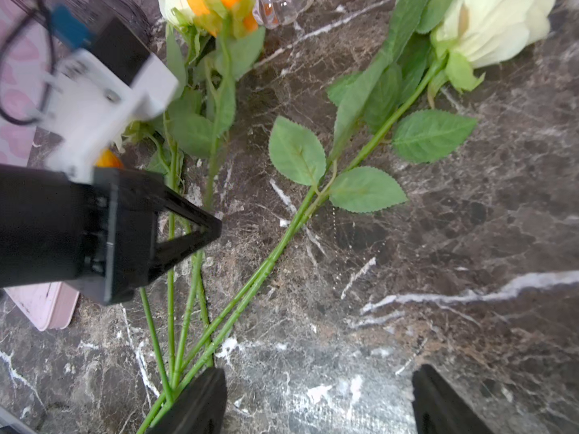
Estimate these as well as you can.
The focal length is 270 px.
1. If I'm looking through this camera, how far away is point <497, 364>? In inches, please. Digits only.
5.6
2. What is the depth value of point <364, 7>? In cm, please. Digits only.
24.0
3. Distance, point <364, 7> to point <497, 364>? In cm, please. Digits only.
27.4
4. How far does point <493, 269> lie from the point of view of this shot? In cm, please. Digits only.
15.2
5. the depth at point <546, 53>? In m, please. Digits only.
0.161
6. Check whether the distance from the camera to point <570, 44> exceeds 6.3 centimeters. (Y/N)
Y
